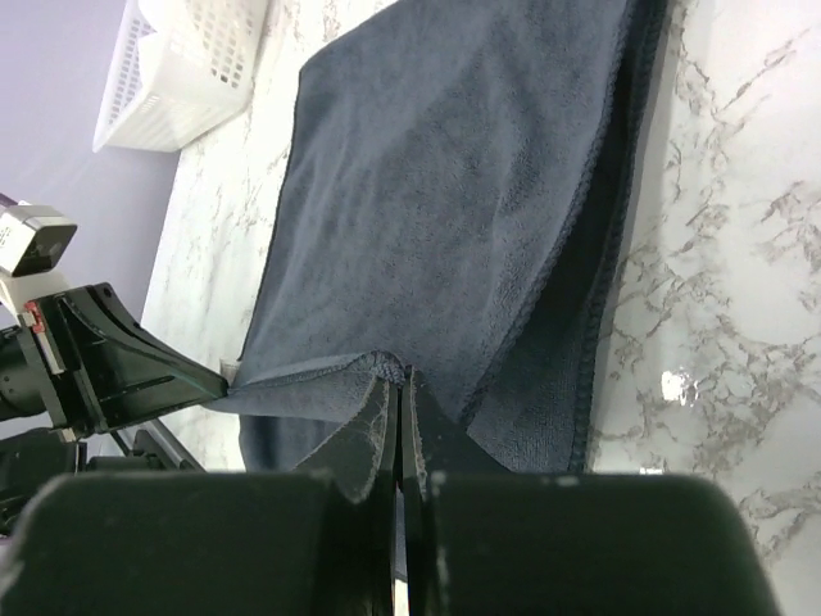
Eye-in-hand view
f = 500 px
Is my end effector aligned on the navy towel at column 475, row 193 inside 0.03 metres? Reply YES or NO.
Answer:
NO
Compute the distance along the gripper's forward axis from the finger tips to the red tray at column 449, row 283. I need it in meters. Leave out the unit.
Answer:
Not in view
